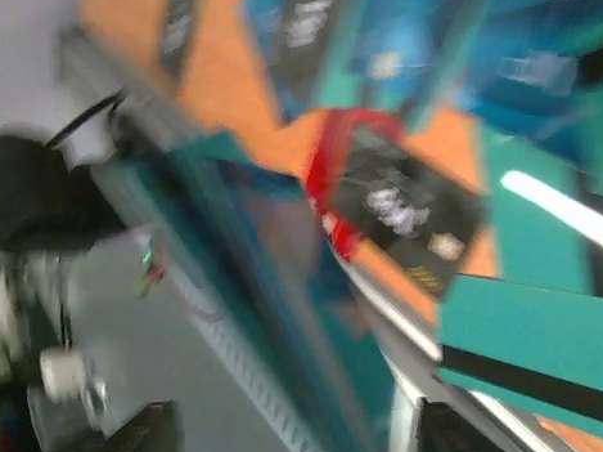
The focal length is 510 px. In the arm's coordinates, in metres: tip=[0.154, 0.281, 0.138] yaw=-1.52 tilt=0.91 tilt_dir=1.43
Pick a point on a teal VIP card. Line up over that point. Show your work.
Teal VIP card: at (557, 354)
Where the gripper would land: (598, 278)
Offset right in the picture ≈ -0.010 m
Offset up in the picture ≈ -0.035 m
Picture right, in the arm's axes = (cos(yaw), sin(yaw)) = (cos(-1.52), sin(-1.52)) = (0.051, -0.999)
Picture up, in the arm's axes = (-sin(yaw), cos(yaw)) = (0.999, 0.051)
Move = offset right · picture right + offset up · picture up = -0.010 · (0.051, -0.999) + (-0.035) · (0.999, 0.051) = (-0.035, 0.008) m
New position = tip + move = (0.154, 0.281) + (-0.035, 0.008) = (0.119, 0.289) m
Length of the move = √((-0.035)² + 0.008²) = 0.036 m
Lined up already (within 0.02 m)? 0.036 ≥ 0.02, so no
